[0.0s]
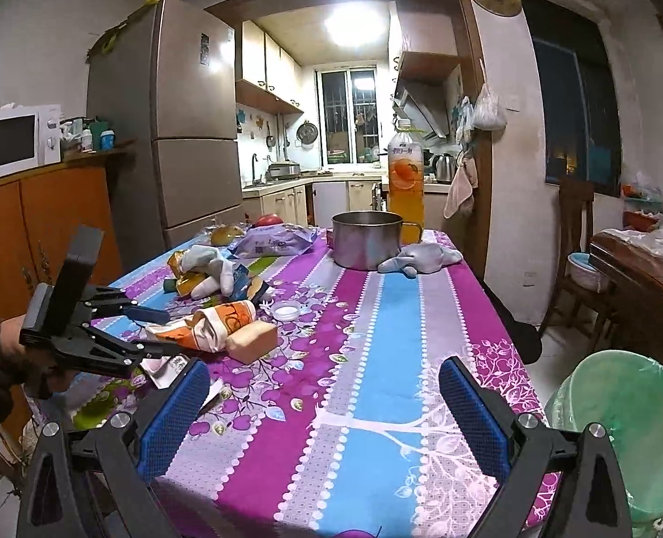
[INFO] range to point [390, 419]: 21.4 centimeters
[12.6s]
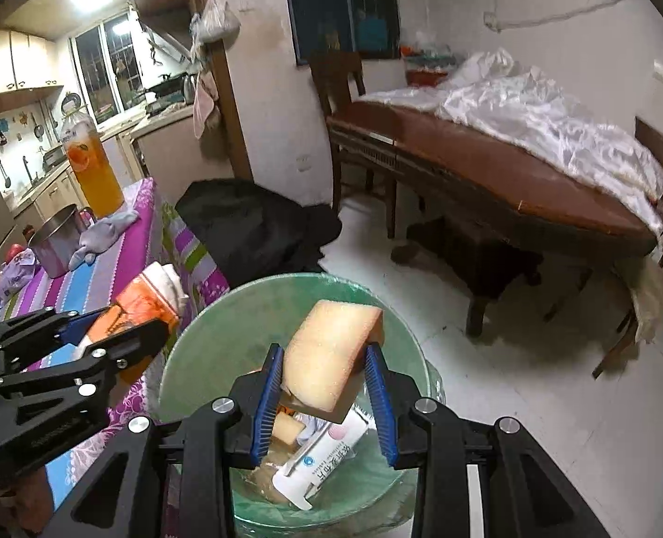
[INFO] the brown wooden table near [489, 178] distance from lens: 40.7 centimeters
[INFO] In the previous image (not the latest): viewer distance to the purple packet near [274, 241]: 61.5 centimeters
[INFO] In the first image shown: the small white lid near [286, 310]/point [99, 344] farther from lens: The small white lid near [286, 310]
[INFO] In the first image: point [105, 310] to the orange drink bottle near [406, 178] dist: 61.4 centimeters
